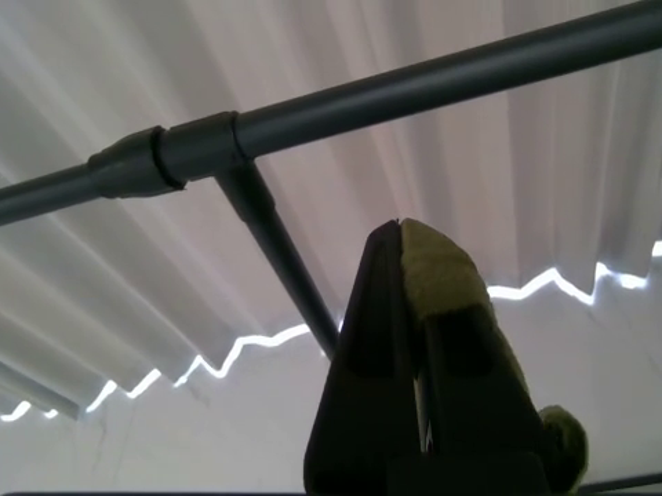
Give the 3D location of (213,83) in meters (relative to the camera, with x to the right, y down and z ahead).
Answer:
(-0.223, -0.315, 0.876)

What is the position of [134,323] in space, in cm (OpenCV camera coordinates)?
(-57.6, 22.2, 136.5)

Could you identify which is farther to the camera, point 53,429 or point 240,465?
point 53,429

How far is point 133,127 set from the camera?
2.998ft

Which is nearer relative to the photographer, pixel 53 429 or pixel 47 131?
pixel 47 131

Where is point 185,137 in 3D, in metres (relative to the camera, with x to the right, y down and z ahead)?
(-0.068, -0.052, 0.218)

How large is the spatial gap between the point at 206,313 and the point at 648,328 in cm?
126.7

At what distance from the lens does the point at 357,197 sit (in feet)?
3.549

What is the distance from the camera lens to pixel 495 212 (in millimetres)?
1130

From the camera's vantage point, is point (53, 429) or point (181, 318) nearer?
point (181, 318)

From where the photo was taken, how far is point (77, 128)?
0.935 m

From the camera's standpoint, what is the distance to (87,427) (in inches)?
60.03

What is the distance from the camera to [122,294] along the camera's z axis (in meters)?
1.278

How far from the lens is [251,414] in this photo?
137.0cm

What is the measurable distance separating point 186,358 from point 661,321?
142.1 centimetres

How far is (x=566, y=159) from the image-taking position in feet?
3.319

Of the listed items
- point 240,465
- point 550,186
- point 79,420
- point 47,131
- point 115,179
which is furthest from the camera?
point 79,420

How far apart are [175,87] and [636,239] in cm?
119.1

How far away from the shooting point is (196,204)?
3.517 ft

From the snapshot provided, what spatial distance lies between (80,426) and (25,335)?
373 millimetres

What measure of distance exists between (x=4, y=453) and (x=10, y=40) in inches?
54.81

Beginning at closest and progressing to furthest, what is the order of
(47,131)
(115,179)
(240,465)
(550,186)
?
(115,179), (47,131), (550,186), (240,465)

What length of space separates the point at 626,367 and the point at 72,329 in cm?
155.2
